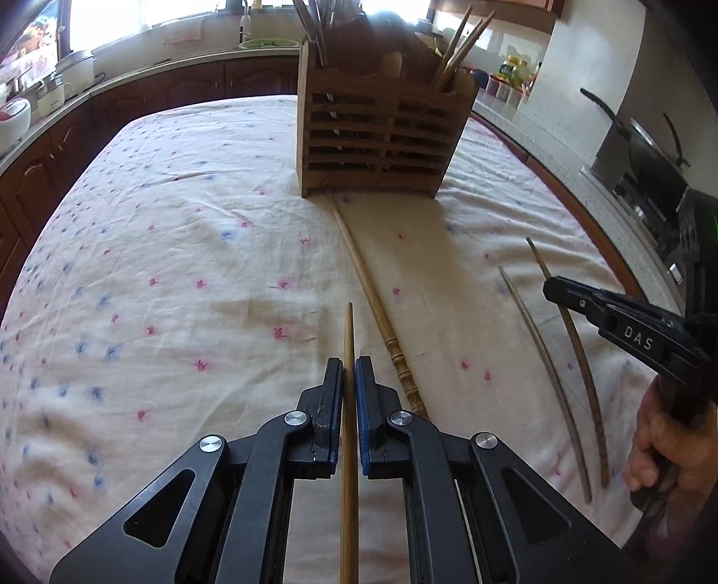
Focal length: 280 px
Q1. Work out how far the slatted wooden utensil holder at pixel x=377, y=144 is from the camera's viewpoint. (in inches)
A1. 8.1 in.

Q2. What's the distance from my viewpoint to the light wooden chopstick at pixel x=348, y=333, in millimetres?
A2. 148 mm.

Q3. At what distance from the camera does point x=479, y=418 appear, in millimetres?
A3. 139 mm.

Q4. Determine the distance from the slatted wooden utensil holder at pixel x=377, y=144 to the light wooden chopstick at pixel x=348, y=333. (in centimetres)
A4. 15.9 cm.

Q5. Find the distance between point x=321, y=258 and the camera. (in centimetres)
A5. 19.2 cm.

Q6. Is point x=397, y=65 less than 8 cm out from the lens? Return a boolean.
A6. False

